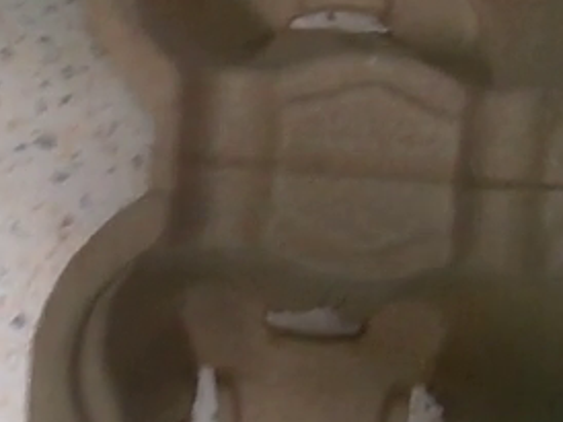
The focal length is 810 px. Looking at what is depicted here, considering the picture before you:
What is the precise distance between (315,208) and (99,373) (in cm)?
4.5

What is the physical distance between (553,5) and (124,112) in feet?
0.283

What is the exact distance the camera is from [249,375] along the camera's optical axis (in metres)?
0.172

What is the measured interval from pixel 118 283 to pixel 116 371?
0.016 metres

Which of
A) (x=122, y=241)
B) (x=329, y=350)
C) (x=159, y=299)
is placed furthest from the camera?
(x=329, y=350)

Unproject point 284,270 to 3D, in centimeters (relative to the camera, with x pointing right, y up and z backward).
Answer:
(0.0, -1.0, -13.8)

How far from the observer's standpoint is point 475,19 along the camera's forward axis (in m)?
0.178

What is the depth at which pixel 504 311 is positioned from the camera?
5.78 inches

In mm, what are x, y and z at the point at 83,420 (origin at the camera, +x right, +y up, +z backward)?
(-33, -35, -130)

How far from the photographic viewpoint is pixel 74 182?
0.561 ft

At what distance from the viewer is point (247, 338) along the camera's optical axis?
0.172m

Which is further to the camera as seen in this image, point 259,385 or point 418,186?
point 259,385

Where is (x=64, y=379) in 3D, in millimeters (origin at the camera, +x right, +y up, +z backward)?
(-36, -28, -129)

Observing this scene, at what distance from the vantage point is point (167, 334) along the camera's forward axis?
0.158m

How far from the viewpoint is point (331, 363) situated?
0.174m

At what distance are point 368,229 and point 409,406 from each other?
61 millimetres

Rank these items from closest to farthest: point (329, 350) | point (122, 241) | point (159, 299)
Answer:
1. point (122, 241)
2. point (159, 299)
3. point (329, 350)

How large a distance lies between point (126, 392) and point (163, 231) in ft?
0.097

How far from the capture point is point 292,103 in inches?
5.24

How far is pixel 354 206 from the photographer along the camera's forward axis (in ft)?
0.436

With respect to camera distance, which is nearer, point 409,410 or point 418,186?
point 418,186

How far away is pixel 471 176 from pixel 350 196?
0.068 feet

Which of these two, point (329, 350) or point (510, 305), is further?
point (329, 350)
